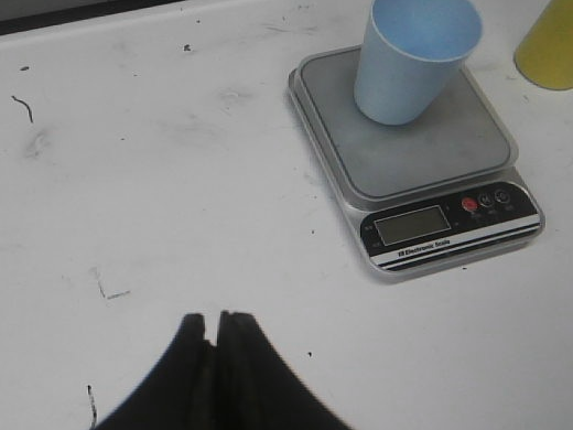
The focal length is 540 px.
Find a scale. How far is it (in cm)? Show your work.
Pixel: (432, 193)
Edges: (333, 188), (496, 115)
Size in the image = sqrt((496 - 333)^2 + (188 - 115)^2) = 179 px
Physical size ≈ 14.7 cm
Distance from the camera = focal length * physical size / size in the image = 540 * 14.7 / 179 = 44.3 cm
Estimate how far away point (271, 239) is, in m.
0.418
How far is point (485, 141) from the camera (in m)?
0.424
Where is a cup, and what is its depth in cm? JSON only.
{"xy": [422, 33], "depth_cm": 40.0}
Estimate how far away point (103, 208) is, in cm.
42.3
